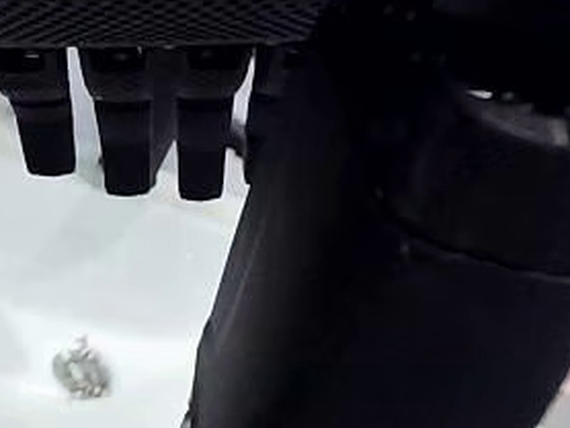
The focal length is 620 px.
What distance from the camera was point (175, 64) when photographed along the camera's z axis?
136 millimetres

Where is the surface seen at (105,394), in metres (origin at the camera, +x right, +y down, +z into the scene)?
(-0.163, 0.165, 0.552)

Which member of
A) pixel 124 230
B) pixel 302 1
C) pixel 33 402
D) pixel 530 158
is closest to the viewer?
pixel 530 158

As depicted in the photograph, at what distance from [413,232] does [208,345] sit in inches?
1.12

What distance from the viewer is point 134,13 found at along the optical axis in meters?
0.07

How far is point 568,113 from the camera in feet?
0.16

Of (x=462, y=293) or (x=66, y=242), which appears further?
(x=66, y=242)

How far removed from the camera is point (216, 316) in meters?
0.06

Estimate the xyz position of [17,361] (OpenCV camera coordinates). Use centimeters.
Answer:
(-23.1, 12.8, 51.9)

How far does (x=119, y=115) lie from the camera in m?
0.16

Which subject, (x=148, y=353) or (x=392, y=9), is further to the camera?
(x=148, y=353)

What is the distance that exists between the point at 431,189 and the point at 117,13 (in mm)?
46

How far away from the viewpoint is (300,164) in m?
0.05

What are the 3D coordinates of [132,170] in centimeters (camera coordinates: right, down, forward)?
(-4.6, -1.2, 18.4)

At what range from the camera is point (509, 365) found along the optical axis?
0.168 ft

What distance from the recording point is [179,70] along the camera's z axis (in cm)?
13.5

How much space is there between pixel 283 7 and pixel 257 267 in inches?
1.25

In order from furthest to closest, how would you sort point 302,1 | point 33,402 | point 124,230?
point 124,230 → point 33,402 → point 302,1

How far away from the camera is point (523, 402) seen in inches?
2.12

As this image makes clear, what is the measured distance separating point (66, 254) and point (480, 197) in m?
0.58

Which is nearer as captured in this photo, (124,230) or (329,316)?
(329,316)
